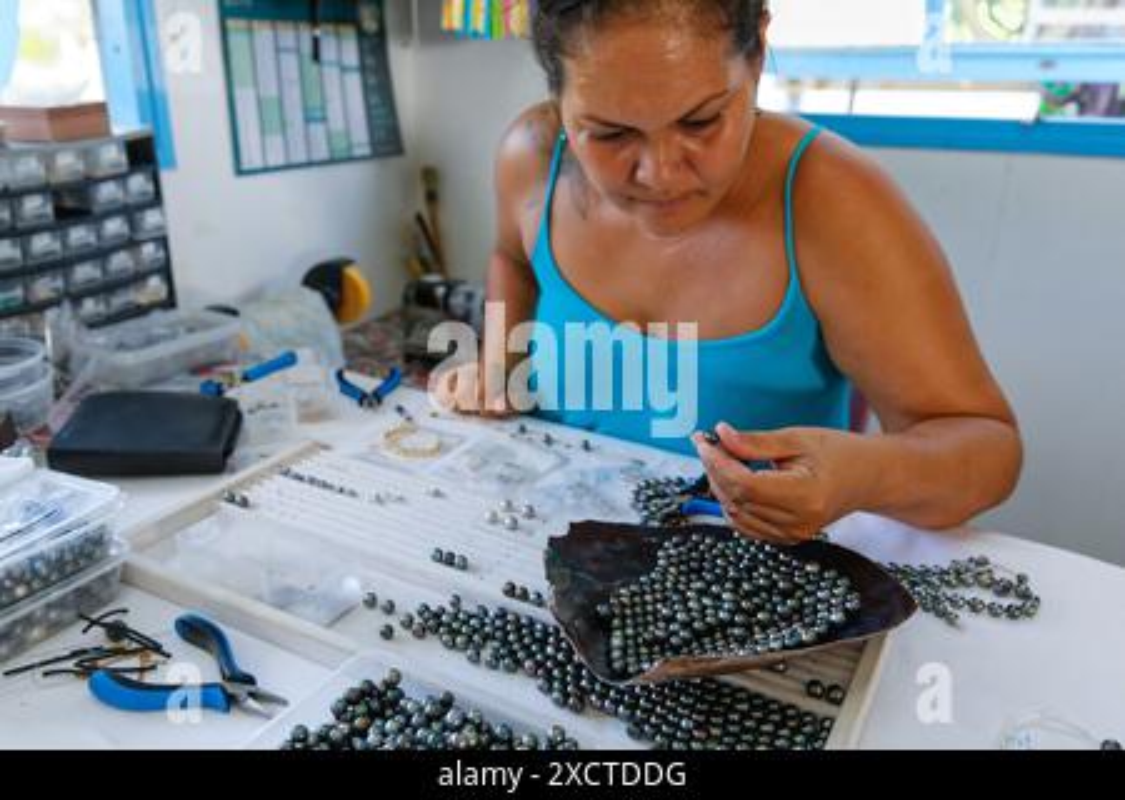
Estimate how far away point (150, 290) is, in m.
1.320
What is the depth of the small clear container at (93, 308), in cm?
122.4
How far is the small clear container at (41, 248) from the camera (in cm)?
114.8
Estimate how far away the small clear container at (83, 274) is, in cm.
120.6
